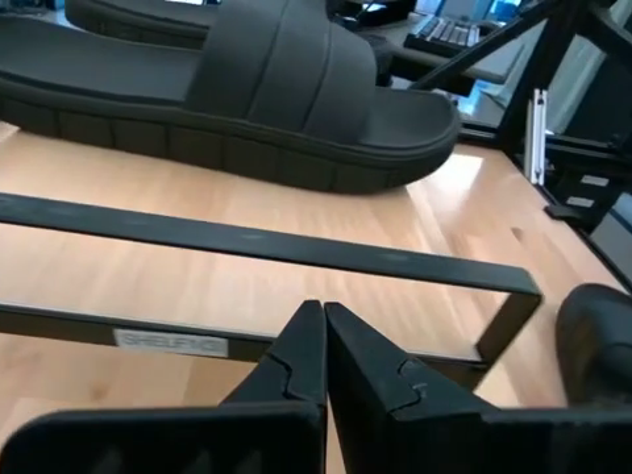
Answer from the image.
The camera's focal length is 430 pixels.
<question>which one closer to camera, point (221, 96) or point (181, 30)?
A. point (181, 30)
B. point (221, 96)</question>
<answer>B</answer>
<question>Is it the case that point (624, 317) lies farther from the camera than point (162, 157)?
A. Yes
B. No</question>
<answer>A</answer>
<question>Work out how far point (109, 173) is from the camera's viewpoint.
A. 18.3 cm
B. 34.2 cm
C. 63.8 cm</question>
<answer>A</answer>
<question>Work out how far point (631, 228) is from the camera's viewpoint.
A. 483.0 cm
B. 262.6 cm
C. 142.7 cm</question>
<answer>B</answer>
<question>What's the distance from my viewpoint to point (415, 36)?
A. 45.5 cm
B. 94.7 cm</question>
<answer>B</answer>
